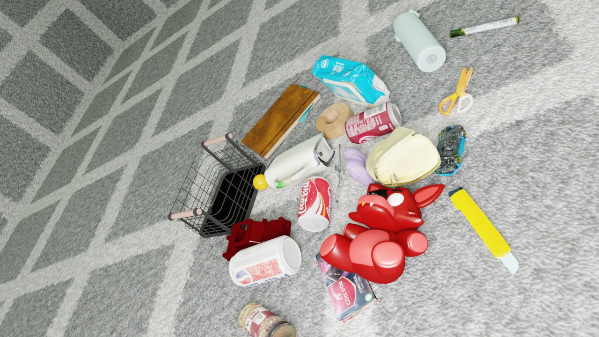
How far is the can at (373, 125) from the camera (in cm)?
92.6
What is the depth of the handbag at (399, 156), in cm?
77.4
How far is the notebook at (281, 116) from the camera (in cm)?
121.4
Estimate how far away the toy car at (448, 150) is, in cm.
77.5
